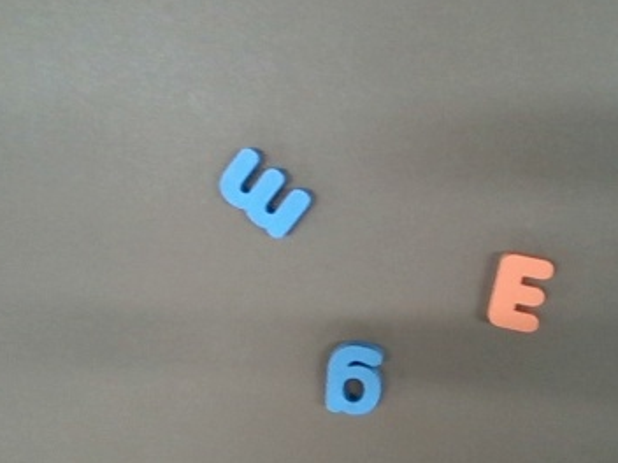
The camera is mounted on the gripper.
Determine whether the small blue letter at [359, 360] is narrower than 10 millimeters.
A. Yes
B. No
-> B. No
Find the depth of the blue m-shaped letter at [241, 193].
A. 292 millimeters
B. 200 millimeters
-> A. 292 millimeters
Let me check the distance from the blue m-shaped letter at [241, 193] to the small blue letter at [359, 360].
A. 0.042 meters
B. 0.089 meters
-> B. 0.089 meters
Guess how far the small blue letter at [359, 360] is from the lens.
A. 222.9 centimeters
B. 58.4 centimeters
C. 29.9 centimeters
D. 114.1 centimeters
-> C. 29.9 centimeters
